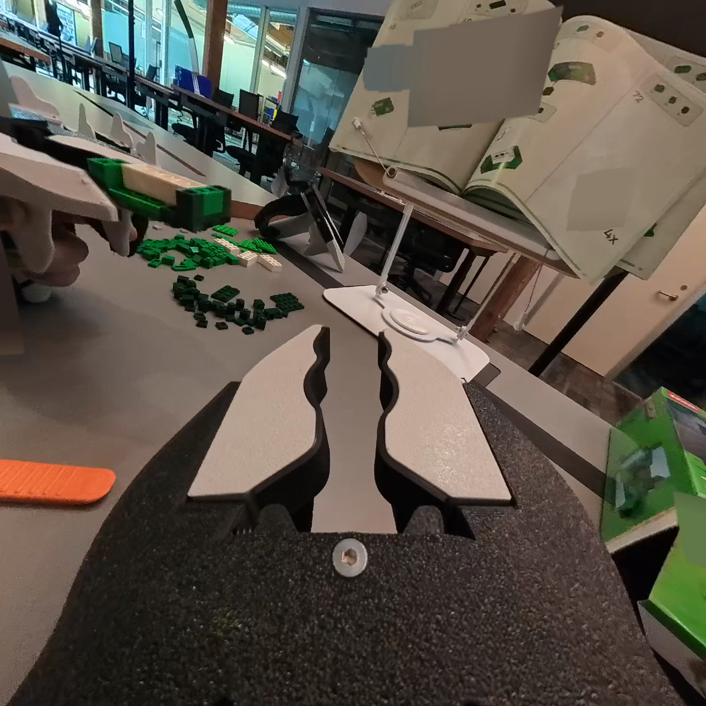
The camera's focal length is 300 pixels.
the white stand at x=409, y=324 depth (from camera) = 15.9 inches.
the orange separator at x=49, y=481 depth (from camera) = 5.0 inches.
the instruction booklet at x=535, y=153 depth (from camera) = 10.3 inches.
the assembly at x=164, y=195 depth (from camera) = 5.3 inches.
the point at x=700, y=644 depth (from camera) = 5.3 inches.
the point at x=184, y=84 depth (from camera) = 116.0 inches.
